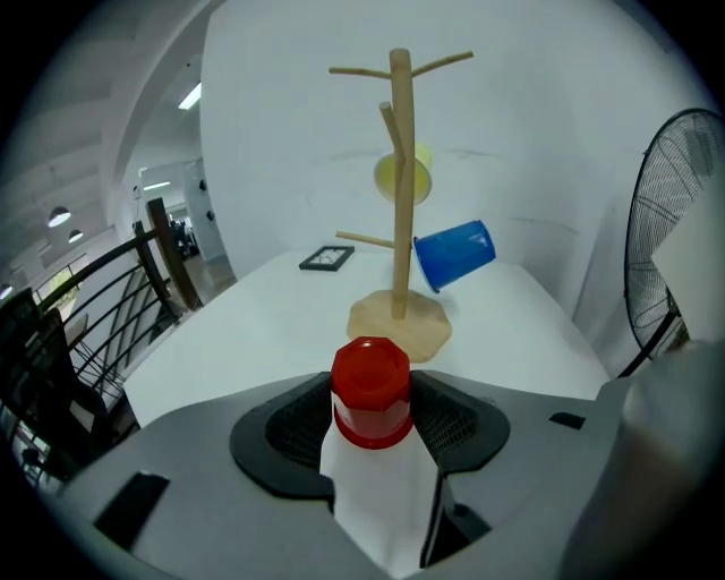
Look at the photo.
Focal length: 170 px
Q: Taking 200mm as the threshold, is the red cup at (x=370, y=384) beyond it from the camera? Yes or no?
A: no
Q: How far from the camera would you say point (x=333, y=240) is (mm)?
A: 554mm
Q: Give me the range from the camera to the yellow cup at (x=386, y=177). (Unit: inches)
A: 7.5in
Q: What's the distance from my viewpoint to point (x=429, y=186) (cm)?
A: 18.1cm
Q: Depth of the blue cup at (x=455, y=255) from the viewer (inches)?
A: 6.4in
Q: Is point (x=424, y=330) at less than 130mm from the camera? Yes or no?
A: no
